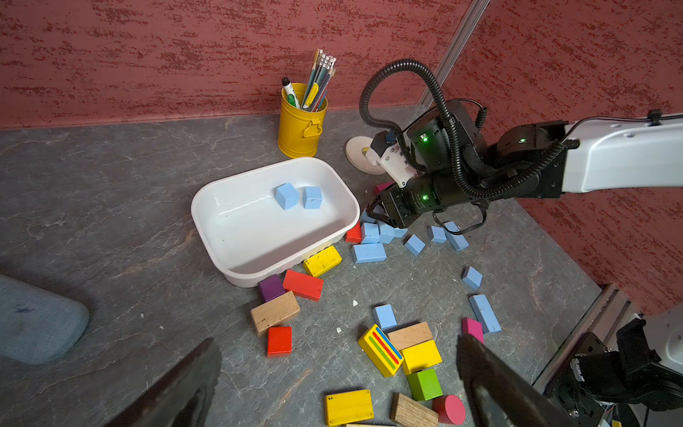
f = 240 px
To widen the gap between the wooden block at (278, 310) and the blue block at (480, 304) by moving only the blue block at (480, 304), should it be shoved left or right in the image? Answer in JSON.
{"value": "right"}
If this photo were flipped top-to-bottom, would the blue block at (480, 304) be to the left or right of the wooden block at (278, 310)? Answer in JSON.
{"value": "right"}
